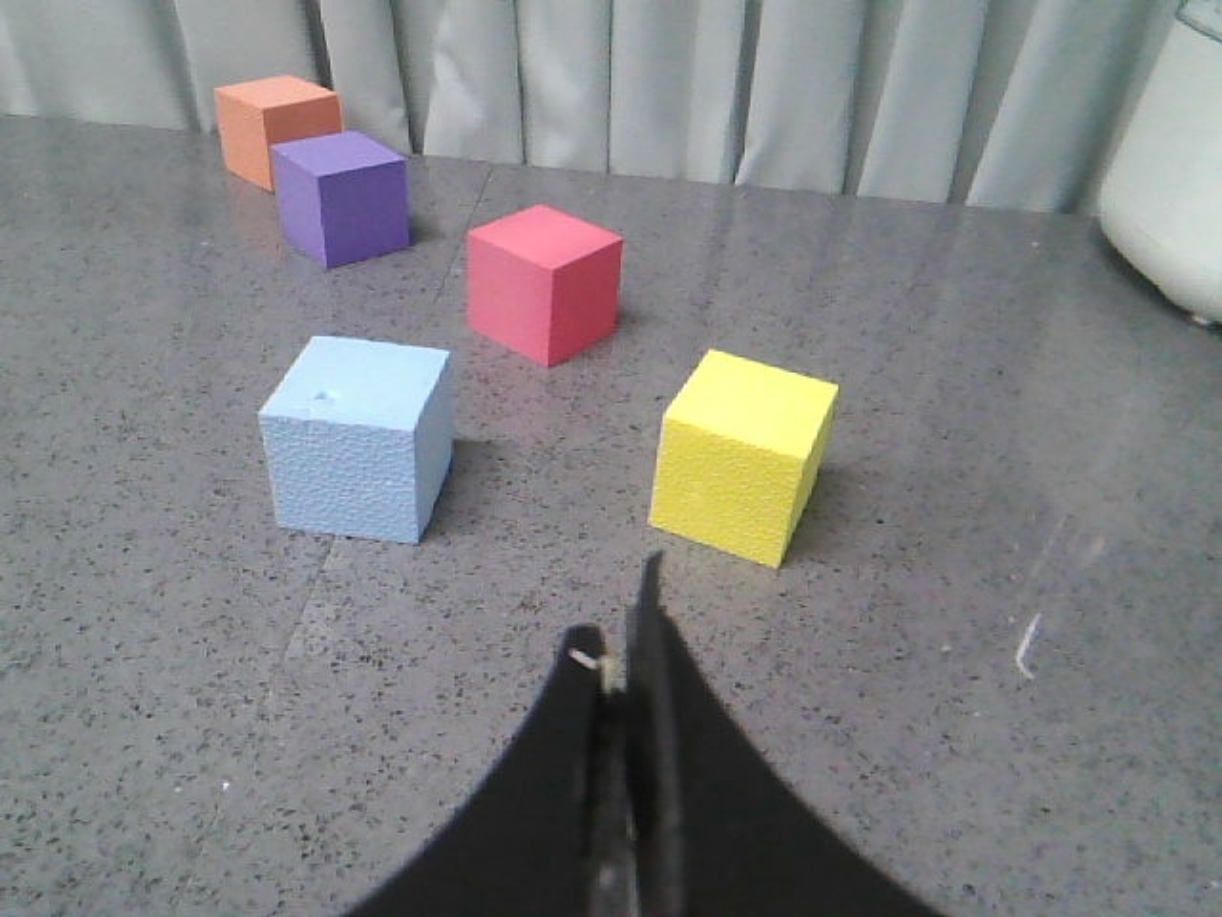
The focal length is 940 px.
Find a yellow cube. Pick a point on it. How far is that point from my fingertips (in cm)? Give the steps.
Where the fingertips would meet: at (629, 694), depth ≈ 11.7 cm
Yellow cube: at (749, 425), depth ≈ 37.7 cm
Ahead = object depth − fingertip depth = 37.7 − 11.7 = 26.0 cm
Right of the fingertips ≈ 5.5 cm
Down from the fingertips ≈ -3.7 cm
Straight-line distance = √(ahead² + right² + down²) = √(26.0² + 5.5² + (-3.7)²) = 26.8 cm
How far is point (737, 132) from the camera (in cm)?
75.4
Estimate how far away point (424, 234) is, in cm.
64.1
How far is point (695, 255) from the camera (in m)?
0.65
